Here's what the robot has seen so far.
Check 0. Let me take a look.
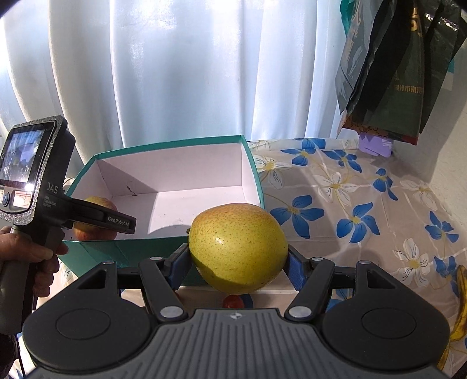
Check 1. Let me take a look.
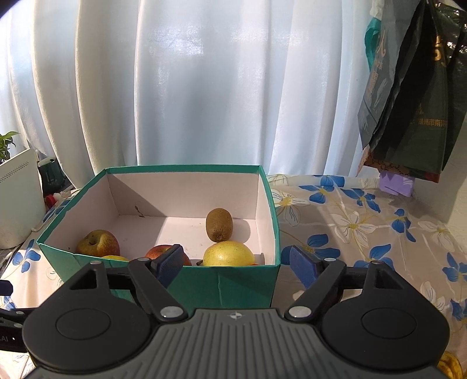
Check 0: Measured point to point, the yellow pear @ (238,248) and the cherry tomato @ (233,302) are 16.1 centimetres apart.
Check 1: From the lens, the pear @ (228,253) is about 25.7 centimetres away.
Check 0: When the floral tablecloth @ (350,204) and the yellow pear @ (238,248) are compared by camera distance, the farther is the floral tablecloth.
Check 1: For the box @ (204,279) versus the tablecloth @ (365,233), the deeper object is the tablecloth.
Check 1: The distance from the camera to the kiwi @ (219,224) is 33.3 centimetres.
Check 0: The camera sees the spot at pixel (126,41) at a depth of 32.8 centimetres.
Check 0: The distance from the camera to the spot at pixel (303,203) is 38.3 centimetres.
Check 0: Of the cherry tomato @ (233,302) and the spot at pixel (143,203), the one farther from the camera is the spot at pixel (143,203).
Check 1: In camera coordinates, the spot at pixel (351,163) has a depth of 56.9 centimetres.
